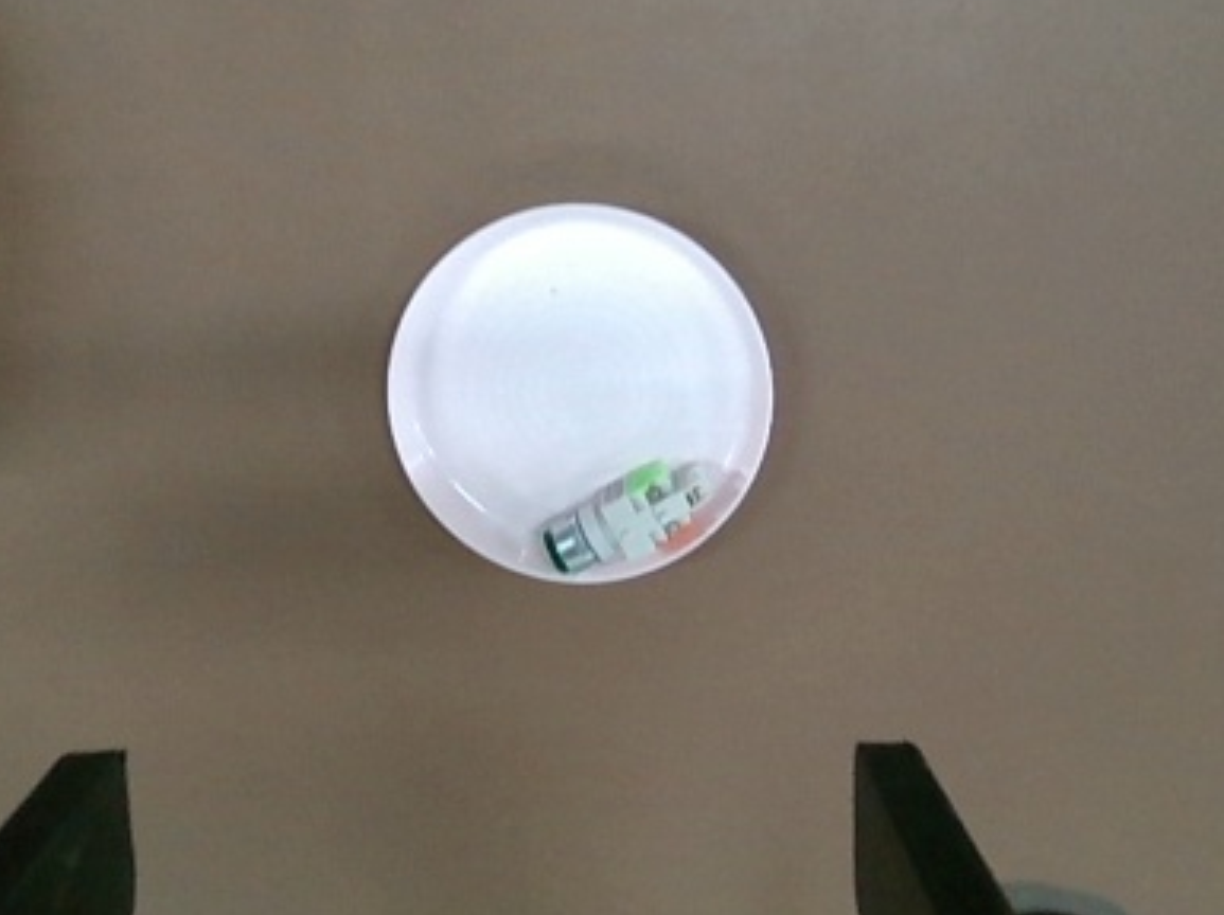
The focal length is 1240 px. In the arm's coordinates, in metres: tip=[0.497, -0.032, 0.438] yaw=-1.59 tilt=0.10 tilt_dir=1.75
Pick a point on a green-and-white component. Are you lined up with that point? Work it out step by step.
Green-and-white component: at (631, 516)
Going straight down, the gripper lands at: (629, 323)
Gap right in the image ≈ 0.001 m
Gap up in the image ≈ -0.087 m
Image right, in the arm's axes = (cos(yaw), sin(yaw)) = (cos(-1.59), sin(-1.59)) = (-0.019, -1.000)
Image up, in the arm's axes = (-sin(yaw), cos(yaw)) = (1.000, -0.019)
Move = gap right × image right + gap up × image up = 0.001 × (-0.019, -1.000) + (-0.087) × (1.000, -0.019) = (-0.087, 0.001) m
New position = tip + move = (0.497, -0.032) + (-0.087, 0.001) = (0.410, -0.031) m
Length of the move = √((-0.087)² + 0.001²) = 0.087 m
Lined up (within 0.02 m)? 0.087 ≥ 0.02, so no
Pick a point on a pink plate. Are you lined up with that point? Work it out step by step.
Pink plate: at (580, 392)
Going straight down, the gripper lands at: (629, 323)
Gap right in the image ≈ -0.025 m
Gap up in the image ≈ -0.033 m
Image right, in the arm's axes = (cos(yaw), sin(yaw)) = (cos(-1.59), sin(-1.59)) = (-0.019, -1.000)
Image up, in the arm's axes = (-sin(yaw), cos(yaw)) = (1.000, -0.019)
Move = gap right × image right + gap up × image up = -0.025 × (-0.019, -1.000) + (-0.033) × (1.000, -0.019) = (-0.033, 0.026) m
New position = tip + move = (0.497, -0.032) + (-0.033, 0.026) = (0.464, -0.006) m
Length of the move = √((-0.033)² + 0.026²) = 0.042 m
Lined up (within 0.02 m)? 0.042 ≥ 0.02, so no
